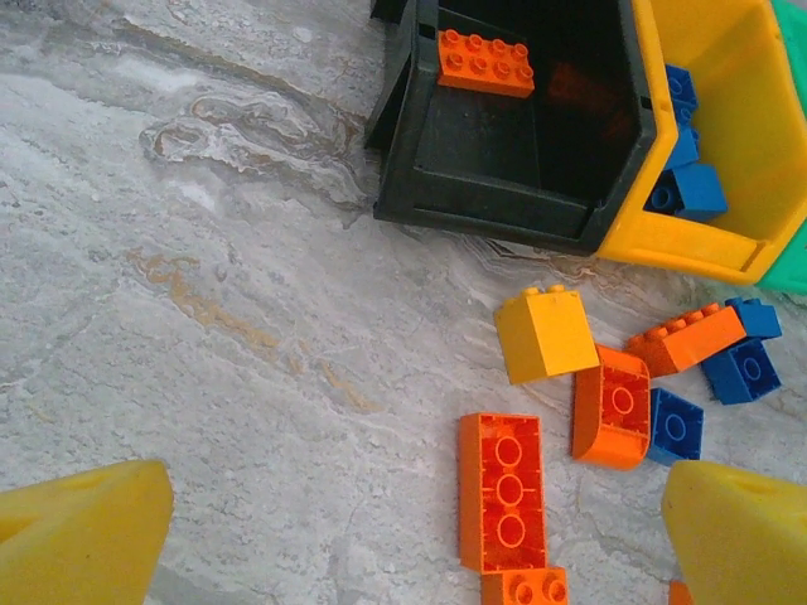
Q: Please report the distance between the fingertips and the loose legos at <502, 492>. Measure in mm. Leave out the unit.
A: 138
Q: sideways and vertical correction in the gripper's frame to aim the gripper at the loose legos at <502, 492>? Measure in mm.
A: right: 38, down: 96
